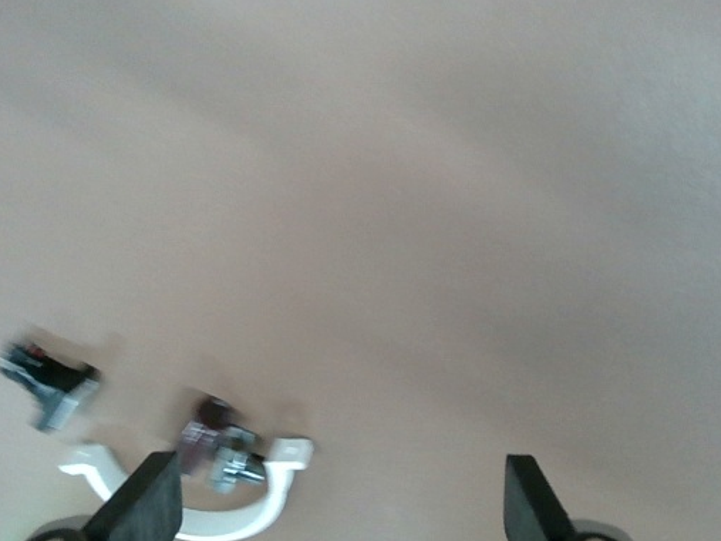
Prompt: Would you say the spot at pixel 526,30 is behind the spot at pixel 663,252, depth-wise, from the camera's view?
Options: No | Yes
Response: No

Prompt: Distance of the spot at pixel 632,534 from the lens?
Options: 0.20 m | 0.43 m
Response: 0.43 m

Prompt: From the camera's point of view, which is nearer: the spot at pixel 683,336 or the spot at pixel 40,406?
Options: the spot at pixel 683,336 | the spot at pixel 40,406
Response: the spot at pixel 683,336

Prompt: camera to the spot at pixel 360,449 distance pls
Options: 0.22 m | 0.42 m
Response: 0.42 m

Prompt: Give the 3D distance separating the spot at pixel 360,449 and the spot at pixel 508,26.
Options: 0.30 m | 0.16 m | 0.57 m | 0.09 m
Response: 0.30 m

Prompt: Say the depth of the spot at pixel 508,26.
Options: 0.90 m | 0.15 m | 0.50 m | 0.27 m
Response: 0.27 m

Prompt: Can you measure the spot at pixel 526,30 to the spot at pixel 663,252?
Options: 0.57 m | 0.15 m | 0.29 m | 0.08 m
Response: 0.15 m

